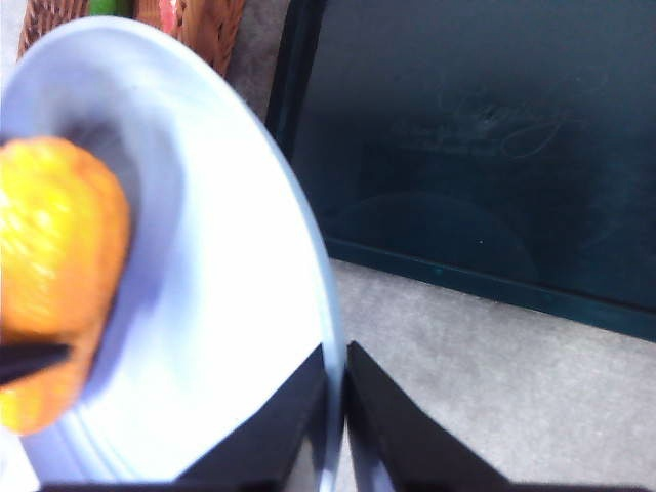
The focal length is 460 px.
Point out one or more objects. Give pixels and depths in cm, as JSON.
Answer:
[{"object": "wicker basket", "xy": [204, 27], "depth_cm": 26.9}, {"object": "glossy orange-yellow corn", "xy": [52, 256], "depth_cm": 14.8}, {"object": "flat black tray", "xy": [492, 144], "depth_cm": 21.6}, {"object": "light-blue plate", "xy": [224, 308], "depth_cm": 14.9}]

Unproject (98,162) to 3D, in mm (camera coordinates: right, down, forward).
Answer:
(-84, -29, 164)

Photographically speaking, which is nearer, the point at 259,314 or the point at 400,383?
the point at 259,314

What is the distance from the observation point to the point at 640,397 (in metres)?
0.180

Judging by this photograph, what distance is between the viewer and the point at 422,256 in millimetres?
230

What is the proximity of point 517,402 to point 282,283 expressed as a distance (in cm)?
13.2

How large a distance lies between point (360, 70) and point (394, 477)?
0.233 meters

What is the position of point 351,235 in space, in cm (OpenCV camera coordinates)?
(0.8, -0.5, 25.4)

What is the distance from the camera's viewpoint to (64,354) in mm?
164

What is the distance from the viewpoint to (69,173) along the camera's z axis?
15.2 centimetres

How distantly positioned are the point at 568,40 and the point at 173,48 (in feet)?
0.552

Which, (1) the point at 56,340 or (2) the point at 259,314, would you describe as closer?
(2) the point at 259,314

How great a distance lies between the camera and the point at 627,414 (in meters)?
0.182

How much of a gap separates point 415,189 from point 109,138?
14.0cm

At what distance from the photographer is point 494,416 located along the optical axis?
0.684ft

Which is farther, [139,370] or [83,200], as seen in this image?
[139,370]

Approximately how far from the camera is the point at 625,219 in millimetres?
185

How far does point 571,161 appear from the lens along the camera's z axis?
198 millimetres
